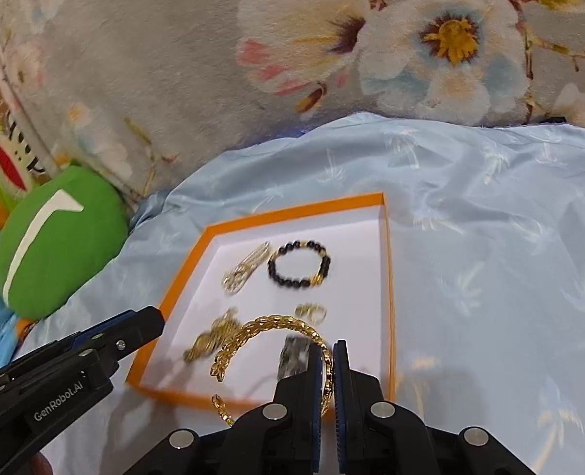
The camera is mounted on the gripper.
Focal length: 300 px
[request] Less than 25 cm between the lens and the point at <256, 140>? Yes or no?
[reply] no
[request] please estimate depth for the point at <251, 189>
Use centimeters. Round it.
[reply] 39 cm
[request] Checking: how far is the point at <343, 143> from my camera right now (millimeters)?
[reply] 320 mm
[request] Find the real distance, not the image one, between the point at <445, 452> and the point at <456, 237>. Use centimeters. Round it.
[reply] 22 cm
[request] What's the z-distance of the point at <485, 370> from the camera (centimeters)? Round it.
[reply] 14 cm
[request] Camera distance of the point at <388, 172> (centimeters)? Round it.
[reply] 30 cm
